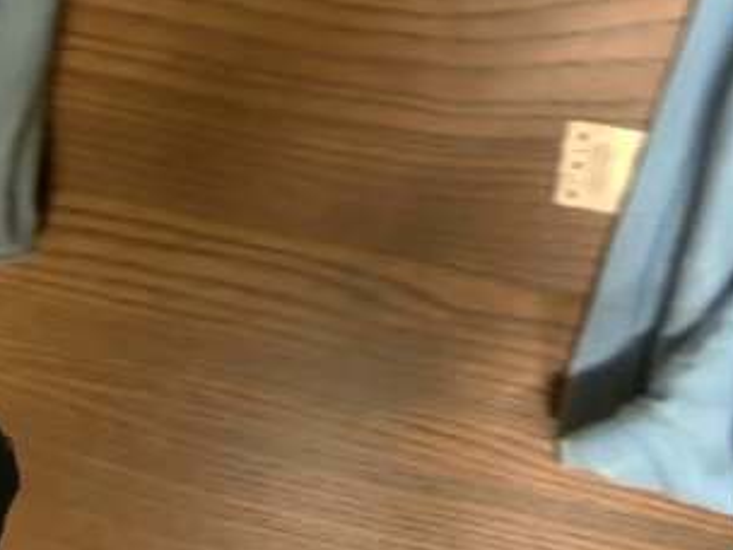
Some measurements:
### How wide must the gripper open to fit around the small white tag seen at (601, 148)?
~21 millimetres.

